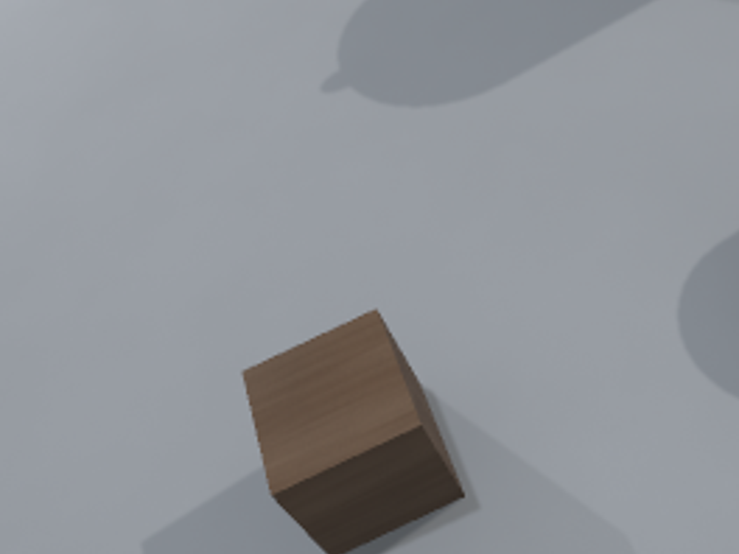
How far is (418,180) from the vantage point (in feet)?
0.893

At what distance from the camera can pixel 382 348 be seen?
19.9 centimetres

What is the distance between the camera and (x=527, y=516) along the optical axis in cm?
20.0

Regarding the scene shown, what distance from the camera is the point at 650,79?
0.869ft

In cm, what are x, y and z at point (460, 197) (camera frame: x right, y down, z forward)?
(2.5, -2.2, 26.2)

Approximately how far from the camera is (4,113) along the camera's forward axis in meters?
0.371

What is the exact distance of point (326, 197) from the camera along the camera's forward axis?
281mm

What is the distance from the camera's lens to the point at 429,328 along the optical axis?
9.39 inches

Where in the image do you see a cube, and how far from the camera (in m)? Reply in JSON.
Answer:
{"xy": [348, 437], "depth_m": 0.189}

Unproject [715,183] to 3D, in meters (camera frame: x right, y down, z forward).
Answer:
(0.087, -0.023, 0.235)

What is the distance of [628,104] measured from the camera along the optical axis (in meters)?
0.262
